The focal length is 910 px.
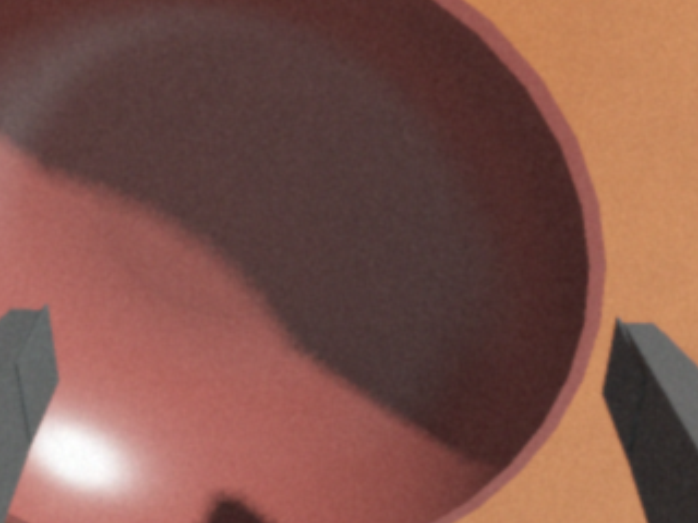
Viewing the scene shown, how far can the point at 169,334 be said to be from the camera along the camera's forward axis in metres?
0.227

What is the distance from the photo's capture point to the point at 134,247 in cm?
21.4

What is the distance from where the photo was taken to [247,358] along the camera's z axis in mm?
230

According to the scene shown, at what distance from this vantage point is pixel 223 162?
0.664 feet

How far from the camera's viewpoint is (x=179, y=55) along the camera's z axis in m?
0.189

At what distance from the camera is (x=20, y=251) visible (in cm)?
21.0

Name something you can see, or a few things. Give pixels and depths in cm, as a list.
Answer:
- bowl [214, 229]: 21.2 cm

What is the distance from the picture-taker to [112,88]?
19.3 centimetres
